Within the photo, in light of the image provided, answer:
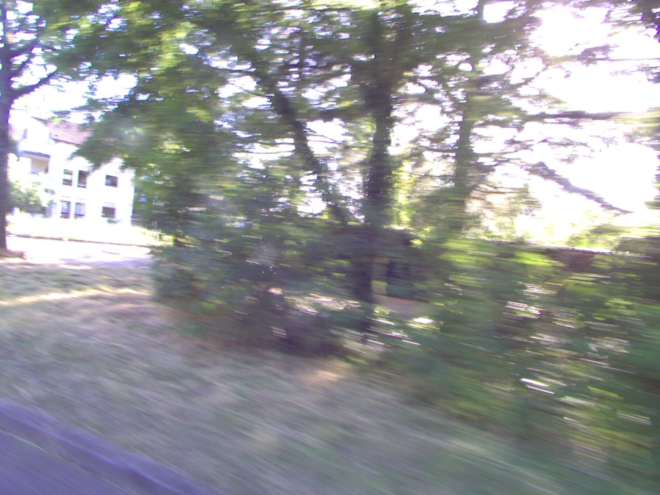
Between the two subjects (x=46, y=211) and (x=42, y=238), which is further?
(x=46, y=211)

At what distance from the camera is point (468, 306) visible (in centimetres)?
359

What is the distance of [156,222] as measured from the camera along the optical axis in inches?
193

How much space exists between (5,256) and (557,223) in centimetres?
1534

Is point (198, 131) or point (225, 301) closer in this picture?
point (225, 301)

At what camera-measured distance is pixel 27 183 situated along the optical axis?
28441 mm

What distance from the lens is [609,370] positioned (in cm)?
315

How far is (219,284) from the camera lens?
3.92 meters

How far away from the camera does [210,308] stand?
4.52 m

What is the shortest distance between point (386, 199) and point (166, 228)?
306 cm

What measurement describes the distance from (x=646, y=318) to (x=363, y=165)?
3950mm

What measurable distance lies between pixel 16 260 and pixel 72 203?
30.0 meters

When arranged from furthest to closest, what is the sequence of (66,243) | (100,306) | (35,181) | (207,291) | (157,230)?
(35,181)
(66,243)
(100,306)
(157,230)
(207,291)

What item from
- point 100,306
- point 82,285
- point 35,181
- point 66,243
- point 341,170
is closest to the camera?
point 100,306

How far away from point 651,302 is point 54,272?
9.87m

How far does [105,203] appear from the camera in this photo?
120ft

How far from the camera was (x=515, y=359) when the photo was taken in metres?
4.55

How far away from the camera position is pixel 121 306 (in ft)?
19.9

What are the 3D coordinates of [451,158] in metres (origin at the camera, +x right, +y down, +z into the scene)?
(0.97, -0.69, 3.33)

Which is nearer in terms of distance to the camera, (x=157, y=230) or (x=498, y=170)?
(x=498, y=170)

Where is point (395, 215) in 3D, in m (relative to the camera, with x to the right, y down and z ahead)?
(0.96, -0.45, 6.06)

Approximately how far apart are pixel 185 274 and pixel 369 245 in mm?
2270

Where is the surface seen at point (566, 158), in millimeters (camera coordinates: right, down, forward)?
(1682, -609, 2982)
